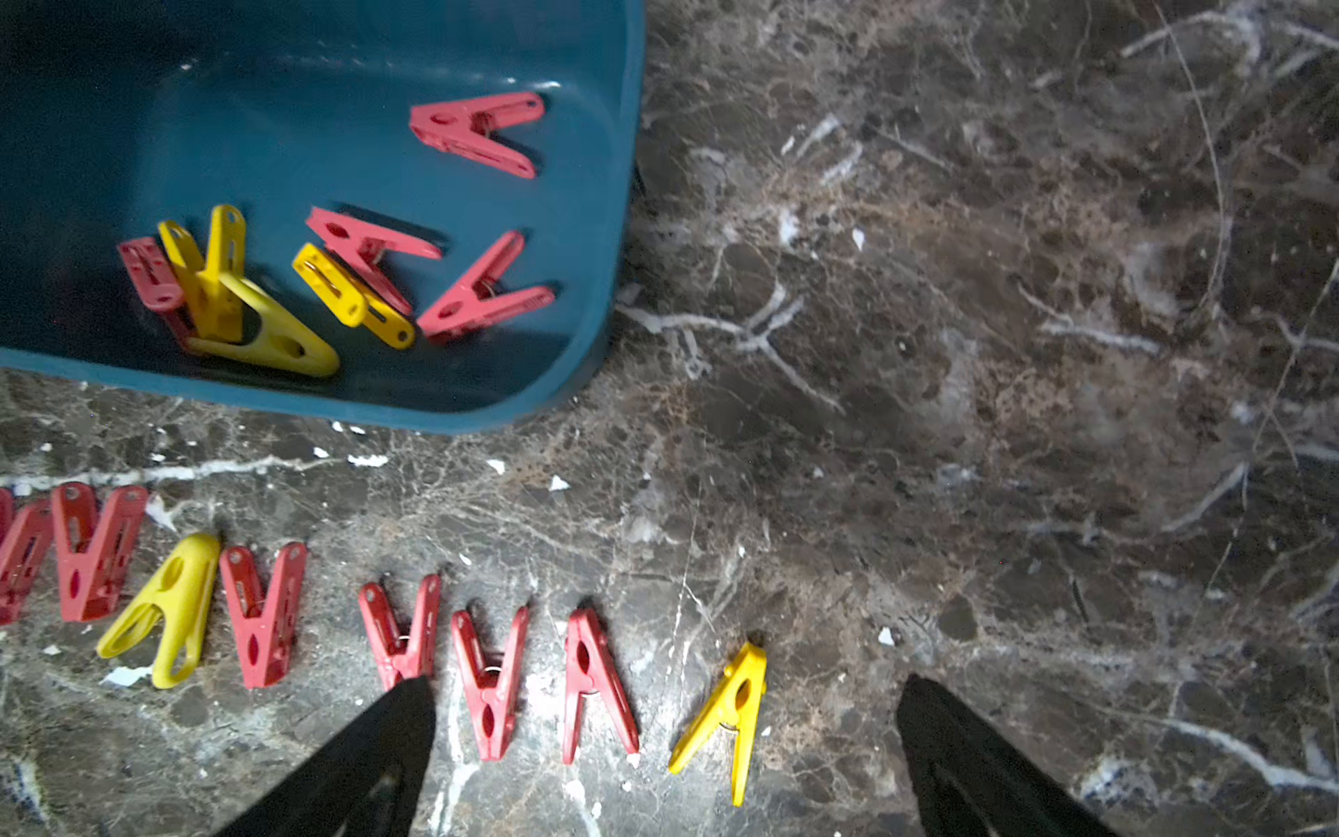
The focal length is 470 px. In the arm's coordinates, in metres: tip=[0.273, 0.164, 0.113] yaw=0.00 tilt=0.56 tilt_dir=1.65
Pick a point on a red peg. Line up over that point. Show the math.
Red peg: at (593, 675)
Going straight down, the gripper lands at: (677, 583)
Offset right in the picture ≈ -0.033 m
Offset up in the picture ≈ -0.032 m
Picture right, in the arm's axes = (cos(yaw), sin(yaw)) = (cos(0.00), sin(0.00)) = (1.000, 0.000)
Picture up, in the arm's axes = (-sin(yaw), cos(yaw)) = (0.000, 1.000)
Move = offset right · picture right + offset up · picture up = -0.033 · (1.000, 0.000) + (-0.032) · (0.000, 1.000) = (-0.033, -0.032) m
Target = tip + move = (0.273, 0.164) + (-0.033, -0.032) = (0.240, 0.132) m
Distance to move = √((-0.033)² + (-0.032)²) = 0.046 m
Lined up before moving (within 0.02 m)? 0.046 ≥ 0.02, so no
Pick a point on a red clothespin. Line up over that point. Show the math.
Red clothespin: at (453, 126)
Going straight down, the gripper lands at: (677, 583)
Offset right in the picture ≈ -0.095 m
Offset up in the picture ≈ 0.180 m
Picture right, in the arm's axes = (cos(yaw), sin(yaw)) = (cos(0.00), sin(0.00)) = (1.000, 0.000)
Picture up, in the arm's axes = (-sin(yaw), cos(yaw)) = (0.000, 1.000)
Move = offset right · picture right + offset up · picture up = -0.095 · (1.000, 0.000) + 0.180 · (0.000, 1.000) = (-0.095, 0.180) m
Target = tip + move = (0.273, 0.164) + (-0.095, 0.180) = (0.178, 0.344) m
Distance to move = √((-0.095)² + 0.180²) = 0.204 m
Lined up before moving (within 0.02 m)? 0.204 ≥ 0.02, so no
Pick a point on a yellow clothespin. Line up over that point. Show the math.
Yellow clothespin: at (174, 597)
Going straight down, the gripper lands at: (677, 583)
Offset right in the picture ≈ -0.208 m
Offset up in the picture ≈ -0.006 m
Picture right, in the arm's axes = (cos(yaw), sin(yaw)) = (cos(0.00), sin(0.00)) = (1.000, 0.000)
Picture up, in the arm's axes = (-sin(yaw), cos(yaw)) = (0.000, 1.000)
Move = offset right · picture right + offset up · picture up = -0.208 · (1.000, 0.000) + (-0.006) · (0.000, 1.000) = (-0.208, -0.006) m
Target = tip + move = (0.273, 0.164) + (-0.208, -0.006) = (0.065, 0.158) m
Distance to move = √((-0.208)² + (-0.006)²) = 0.208 m
Lined up before moving (within 0.02 m)? 0.208 ≥ 0.02, so no
